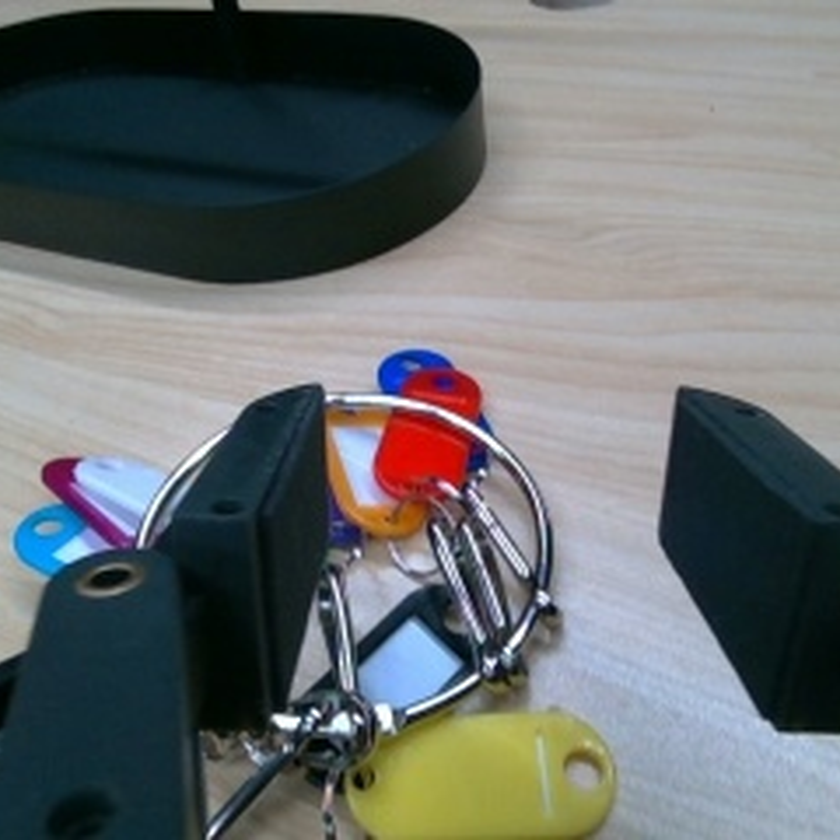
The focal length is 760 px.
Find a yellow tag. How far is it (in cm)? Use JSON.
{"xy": [502, 778], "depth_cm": 13.3}
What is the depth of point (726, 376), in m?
0.202
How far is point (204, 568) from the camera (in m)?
0.071
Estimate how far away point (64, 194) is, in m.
0.257
